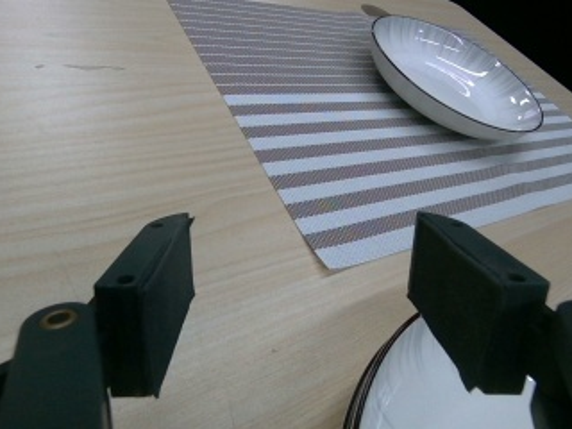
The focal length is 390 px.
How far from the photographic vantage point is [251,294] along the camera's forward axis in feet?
0.607

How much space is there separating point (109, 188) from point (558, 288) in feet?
0.963

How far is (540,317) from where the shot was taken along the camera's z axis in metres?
0.071

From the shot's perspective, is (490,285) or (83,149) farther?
(83,149)

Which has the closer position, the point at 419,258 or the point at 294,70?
the point at 419,258

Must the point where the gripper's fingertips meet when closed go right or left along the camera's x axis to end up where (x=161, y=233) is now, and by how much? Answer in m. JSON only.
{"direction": "left", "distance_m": 0.035}

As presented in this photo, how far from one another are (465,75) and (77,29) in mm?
383

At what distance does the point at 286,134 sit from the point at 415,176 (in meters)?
0.103

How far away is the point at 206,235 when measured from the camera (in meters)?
0.197

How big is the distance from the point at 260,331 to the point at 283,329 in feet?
0.037

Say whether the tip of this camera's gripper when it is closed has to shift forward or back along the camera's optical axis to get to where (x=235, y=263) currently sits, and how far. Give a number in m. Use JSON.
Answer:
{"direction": "forward", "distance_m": 0.079}

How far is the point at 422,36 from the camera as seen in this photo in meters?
0.428

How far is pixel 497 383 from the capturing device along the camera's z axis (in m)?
0.076

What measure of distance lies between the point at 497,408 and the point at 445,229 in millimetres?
130

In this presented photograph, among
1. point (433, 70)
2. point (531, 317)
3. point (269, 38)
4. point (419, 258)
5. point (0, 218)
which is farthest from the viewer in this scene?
point (433, 70)

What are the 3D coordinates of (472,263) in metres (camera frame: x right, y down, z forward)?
(0.037, 0.010, 0.078)

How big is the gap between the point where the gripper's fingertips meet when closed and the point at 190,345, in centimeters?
8.1

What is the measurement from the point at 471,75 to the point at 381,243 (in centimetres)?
29.7

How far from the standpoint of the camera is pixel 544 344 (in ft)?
0.223

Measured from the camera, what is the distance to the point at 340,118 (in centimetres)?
30.9

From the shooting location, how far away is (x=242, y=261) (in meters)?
0.195

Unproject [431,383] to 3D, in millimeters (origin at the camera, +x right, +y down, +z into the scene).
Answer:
(59, 69, 159)

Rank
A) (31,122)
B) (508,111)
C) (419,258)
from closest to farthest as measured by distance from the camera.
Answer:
1. (419,258)
2. (31,122)
3. (508,111)

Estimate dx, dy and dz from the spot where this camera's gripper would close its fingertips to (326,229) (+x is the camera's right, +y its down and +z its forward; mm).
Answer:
(17, 1, 115)

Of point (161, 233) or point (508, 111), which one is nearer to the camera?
point (161, 233)

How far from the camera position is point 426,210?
27.3 centimetres

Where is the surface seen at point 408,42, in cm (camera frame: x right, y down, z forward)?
(13.2, -18.6, 42.2)
